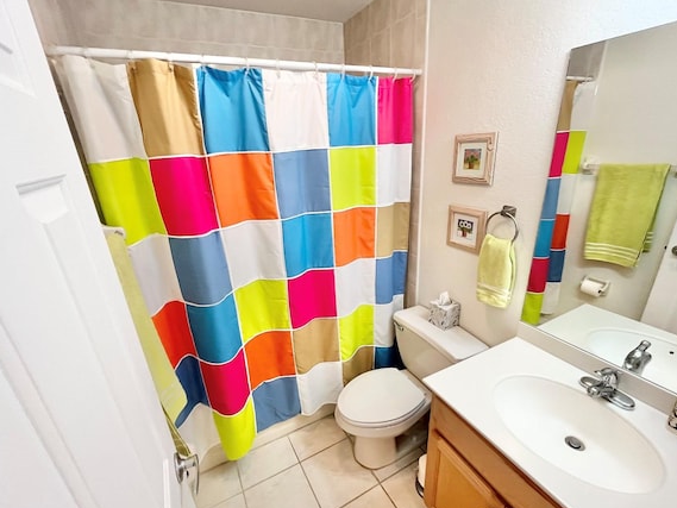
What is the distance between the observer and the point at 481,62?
1.24 meters

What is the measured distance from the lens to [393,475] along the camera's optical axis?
1.53 metres

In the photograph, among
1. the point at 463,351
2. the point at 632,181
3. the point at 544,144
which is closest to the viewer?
the point at 632,181

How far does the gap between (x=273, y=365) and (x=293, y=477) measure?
575mm

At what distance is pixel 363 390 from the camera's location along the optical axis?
1.55 m

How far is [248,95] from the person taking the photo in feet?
3.89

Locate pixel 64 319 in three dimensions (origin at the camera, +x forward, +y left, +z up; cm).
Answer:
(36, 32, -8)

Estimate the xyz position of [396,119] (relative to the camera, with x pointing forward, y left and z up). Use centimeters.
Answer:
(153, -28, 64)

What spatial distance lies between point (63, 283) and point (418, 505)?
168 centimetres

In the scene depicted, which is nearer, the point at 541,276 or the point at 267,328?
the point at 541,276

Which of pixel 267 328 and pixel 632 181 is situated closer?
pixel 632 181

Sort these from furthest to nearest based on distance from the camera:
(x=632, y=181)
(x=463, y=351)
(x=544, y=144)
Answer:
(x=463, y=351)
(x=544, y=144)
(x=632, y=181)

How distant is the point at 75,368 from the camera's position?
1.17 feet

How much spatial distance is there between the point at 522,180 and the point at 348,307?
97 cm

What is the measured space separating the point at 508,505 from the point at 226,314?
3.73 feet

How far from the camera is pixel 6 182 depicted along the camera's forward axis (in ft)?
0.97

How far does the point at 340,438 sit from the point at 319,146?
61.5 inches

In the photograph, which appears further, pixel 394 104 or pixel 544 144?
pixel 394 104

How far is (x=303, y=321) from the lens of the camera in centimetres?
156

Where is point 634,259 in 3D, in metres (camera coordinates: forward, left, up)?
(0.94, -0.87, -0.02)

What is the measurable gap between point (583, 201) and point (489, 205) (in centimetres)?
32

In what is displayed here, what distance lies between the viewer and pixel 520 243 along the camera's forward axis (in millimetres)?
1217

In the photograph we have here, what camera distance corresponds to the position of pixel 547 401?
1.04 meters
